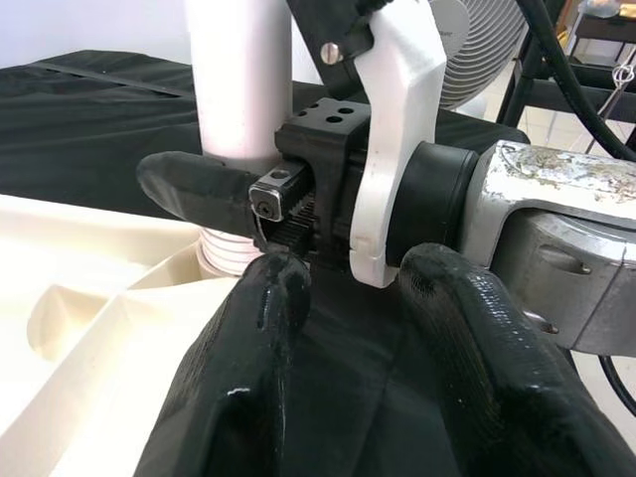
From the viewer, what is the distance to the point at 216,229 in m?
0.147

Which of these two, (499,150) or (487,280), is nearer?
(487,280)

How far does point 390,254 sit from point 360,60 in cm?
5.7

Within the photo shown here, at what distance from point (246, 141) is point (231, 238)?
0.140 ft

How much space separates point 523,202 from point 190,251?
147 millimetres

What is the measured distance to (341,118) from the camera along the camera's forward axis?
0.128 m

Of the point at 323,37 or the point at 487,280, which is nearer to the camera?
the point at 487,280

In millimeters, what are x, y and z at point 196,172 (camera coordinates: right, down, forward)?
(-43, -24, 144)

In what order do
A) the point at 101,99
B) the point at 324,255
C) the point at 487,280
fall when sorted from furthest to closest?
the point at 101,99 > the point at 324,255 > the point at 487,280

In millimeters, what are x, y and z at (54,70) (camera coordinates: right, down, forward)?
(-326, -211, 500)

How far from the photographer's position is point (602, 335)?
104mm

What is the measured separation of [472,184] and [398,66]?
3.8 centimetres

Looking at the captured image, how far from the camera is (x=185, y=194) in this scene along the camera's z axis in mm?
144

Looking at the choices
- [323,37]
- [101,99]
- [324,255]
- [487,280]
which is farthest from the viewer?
[101,99]

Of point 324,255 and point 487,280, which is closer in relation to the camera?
point 487,280

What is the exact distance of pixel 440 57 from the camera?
0.117 m

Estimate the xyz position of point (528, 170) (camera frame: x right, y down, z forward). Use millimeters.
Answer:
(55, -19, 106)

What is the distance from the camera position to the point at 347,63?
106mm

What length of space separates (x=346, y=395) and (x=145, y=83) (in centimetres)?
47.6

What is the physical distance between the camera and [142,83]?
1.659 ft

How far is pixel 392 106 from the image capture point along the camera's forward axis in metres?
0.107

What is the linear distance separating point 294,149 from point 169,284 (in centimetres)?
9.6

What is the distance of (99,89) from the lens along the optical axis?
0.482 m
